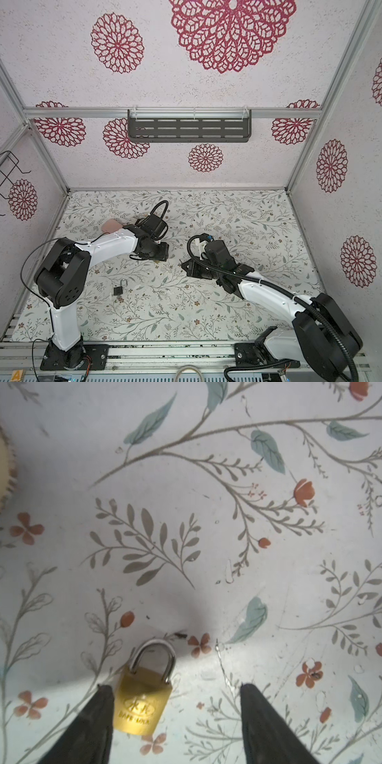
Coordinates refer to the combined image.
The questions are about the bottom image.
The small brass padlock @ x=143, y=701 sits 10.4 cm from the camera.
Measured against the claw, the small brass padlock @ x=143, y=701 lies left.
